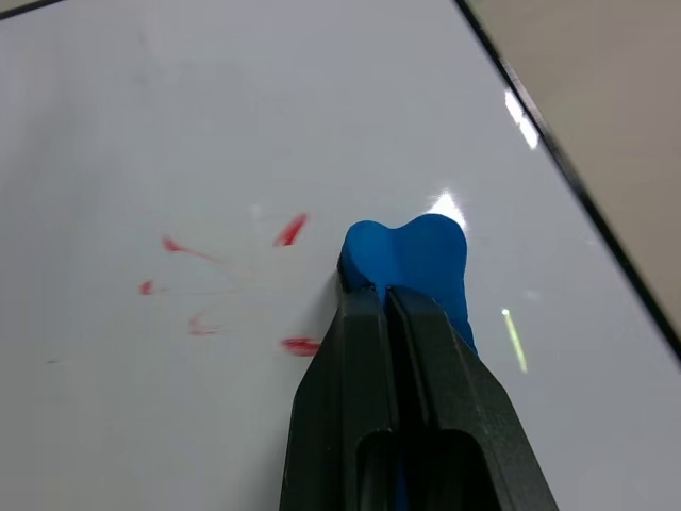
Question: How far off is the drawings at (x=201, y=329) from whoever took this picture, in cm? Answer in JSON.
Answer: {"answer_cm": 11.8}

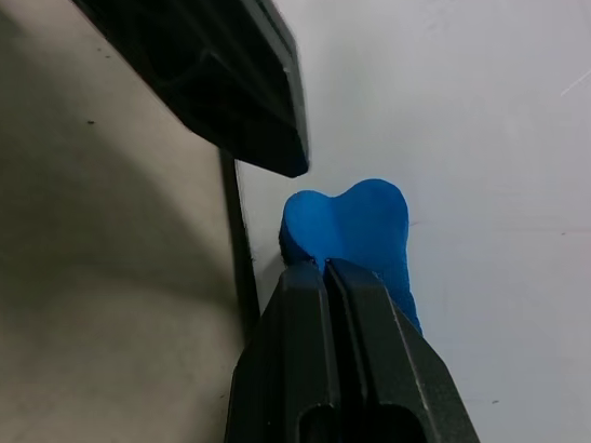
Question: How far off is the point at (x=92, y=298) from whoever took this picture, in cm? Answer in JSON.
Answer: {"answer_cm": 8.6}

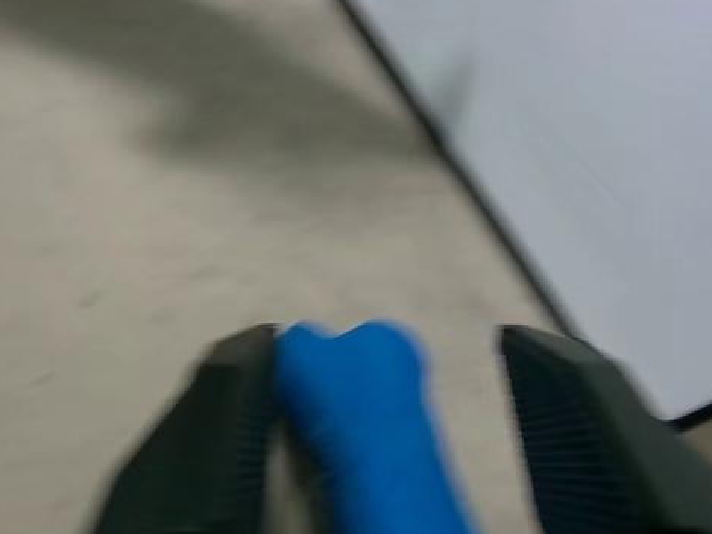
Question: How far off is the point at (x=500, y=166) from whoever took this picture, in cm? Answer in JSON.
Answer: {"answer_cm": 21.3}

